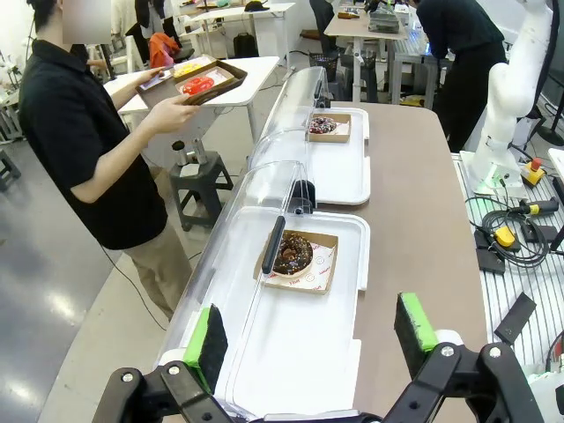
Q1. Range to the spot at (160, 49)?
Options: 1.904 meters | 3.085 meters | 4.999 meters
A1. 3.085 meters

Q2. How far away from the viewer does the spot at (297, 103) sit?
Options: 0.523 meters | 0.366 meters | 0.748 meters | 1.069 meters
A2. 0.748 meters

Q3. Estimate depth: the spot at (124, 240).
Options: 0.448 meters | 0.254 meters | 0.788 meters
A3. 0.788 meters

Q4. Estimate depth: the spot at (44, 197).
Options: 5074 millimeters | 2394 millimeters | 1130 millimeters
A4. 2394 millimeters

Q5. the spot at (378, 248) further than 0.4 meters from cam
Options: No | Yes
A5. Yes

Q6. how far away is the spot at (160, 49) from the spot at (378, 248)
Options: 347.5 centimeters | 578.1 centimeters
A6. 347.5 centimeters

